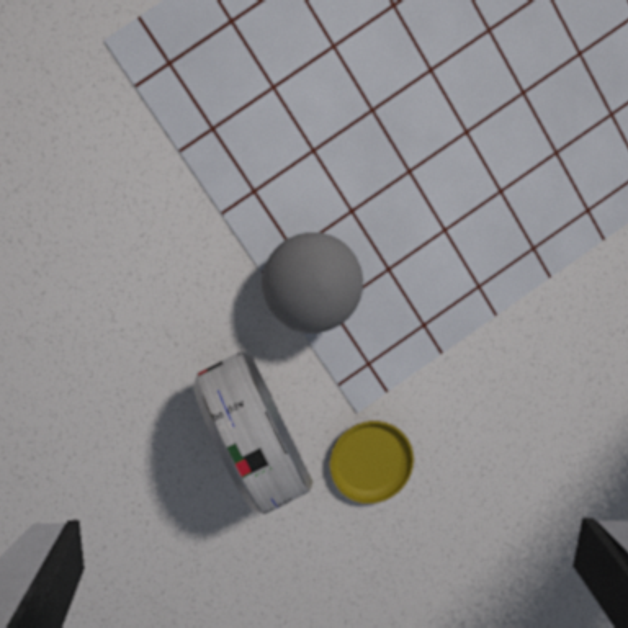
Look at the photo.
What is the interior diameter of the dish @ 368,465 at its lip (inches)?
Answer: 2.0 in
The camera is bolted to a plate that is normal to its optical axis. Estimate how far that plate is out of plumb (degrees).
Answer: 76 deg
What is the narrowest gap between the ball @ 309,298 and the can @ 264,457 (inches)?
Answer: 1.0 in
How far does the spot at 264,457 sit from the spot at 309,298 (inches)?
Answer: 3.3 in
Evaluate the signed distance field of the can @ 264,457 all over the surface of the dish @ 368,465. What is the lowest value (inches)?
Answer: 1.1 in
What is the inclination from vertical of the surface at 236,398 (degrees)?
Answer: 45 deg
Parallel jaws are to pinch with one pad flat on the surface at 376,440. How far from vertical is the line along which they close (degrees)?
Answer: 0 deg
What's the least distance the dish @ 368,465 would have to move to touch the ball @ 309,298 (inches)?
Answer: 2.8 in
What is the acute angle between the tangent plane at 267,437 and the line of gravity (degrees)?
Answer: 79 deg
